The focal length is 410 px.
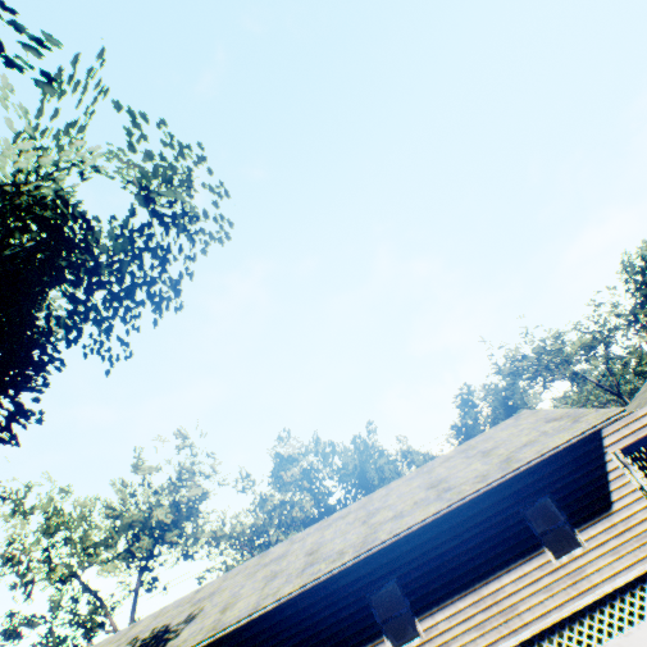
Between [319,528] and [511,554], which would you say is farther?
[319,528]

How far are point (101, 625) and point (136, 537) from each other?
5484 mm

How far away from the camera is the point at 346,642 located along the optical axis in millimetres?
10600

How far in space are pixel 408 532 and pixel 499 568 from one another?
110 inches

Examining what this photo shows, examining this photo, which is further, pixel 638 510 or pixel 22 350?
pixel 22 350

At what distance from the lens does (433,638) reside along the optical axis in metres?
10.2

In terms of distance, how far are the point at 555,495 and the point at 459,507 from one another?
107 inches

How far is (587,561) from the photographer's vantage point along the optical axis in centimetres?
1015

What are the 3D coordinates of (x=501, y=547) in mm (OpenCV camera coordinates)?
(5002, 6299, 10789)

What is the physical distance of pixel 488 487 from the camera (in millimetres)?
10558

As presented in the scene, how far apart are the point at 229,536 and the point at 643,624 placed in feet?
168

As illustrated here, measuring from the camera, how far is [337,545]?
12.3 meters

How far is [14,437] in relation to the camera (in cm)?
1097

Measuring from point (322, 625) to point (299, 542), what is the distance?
4.49m

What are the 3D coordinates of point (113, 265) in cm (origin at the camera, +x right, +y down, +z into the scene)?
(-547, -145, 1119)

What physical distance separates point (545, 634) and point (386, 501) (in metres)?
6.00

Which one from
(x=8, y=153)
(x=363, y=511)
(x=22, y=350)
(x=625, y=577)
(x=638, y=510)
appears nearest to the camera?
(x=8, y=153)

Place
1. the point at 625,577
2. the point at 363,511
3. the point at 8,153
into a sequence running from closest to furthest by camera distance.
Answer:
the point at 8,153 < the point at 625,577 < the point at 363,511

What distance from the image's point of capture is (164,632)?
1300 cm

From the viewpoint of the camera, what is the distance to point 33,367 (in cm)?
1182

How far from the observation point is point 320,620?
36.1ft

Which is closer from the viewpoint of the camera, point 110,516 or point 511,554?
point 511,554

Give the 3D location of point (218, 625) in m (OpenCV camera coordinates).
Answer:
(-2.86, 8.31, 10.78)
